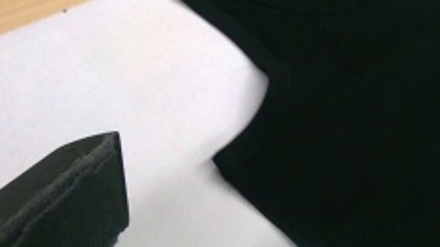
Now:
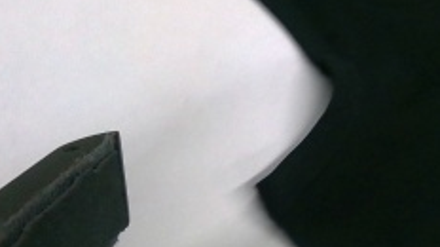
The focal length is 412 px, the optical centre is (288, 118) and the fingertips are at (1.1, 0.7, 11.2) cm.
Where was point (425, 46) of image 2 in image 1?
[351, 43]
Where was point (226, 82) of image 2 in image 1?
[192, 90]
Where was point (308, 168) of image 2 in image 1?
[252, 143]
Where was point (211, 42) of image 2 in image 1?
[179, 63]
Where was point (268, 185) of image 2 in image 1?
[221, 157]
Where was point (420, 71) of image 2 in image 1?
[344, 63]
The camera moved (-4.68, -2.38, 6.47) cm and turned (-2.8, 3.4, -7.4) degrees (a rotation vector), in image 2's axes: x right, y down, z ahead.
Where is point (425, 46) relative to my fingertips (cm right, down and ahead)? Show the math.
In image 1: (351, 43)
Lens distortion: small
Corrected for the turn = (351, 43) rotated by (2.8, -3.4, 7.4) degrees = (337, 30)
Shift in x = 337 - 425 = -88 px
Pixels from centre = 337 - 288 = 49 px
Depth = (focal length * move right - pixels from centre * move ahead) / shift = (412 * (-4.68) - 49 * 6.47) / (-88) = (-1928.16 - 317.03) / (-88) = -2245.19 / (-88) = 25.5 cm
Right of the camera = (x - centre x) * depth / focal length = (425 - 288) * 25.5 / 412 = 8.5 cm
Down from the camera = (y - centre y) * depth / focal length = (46 - 118) * 25.5 / 412 = -4.5 cm
From the fingertips = (right, down, depth) - fingertips = (8.5, -4.5, 25.5) - (1.1, 0.7, 11.2) = (7.4, -5.2, 14.3) cm
Between the fingers? no
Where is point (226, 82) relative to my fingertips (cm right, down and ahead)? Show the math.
In image 1: (192, 90)
Lens distortion: small
Corrected for the turn = (192, 90) rotated by (2.8, -3.4, 7.4) degrees = (171, 55)
Shift in x = 171 - 226 = -55 px
Pixels from centre = 171 - 288 = -117 px
Depth = (focal length * move right - pixels from centre * move ahead) / shift = (412 * (-4.68) - (-117) * 6.47) / (-55) = (-1928.16 - (-756.99)) / (-55) = -1171.17 / (-55) = 21.3 cm
Right of the camera = (x - centre x) * depth / focal length = (226 - 288) * 21.3 / 412 = -3.2 cm
Down from the camera = (y - centre y) * depth / focal length = (82 - 118) * 21.3 / 412 = -1.9 cm
From the fingertips = (right, down, depth) - fingertips = (-3.2, -1.9, 21.3) - (1.1, 0.7, 11.2) = (-4.3, -2.6, 10.1) cm
Between the fingers? no
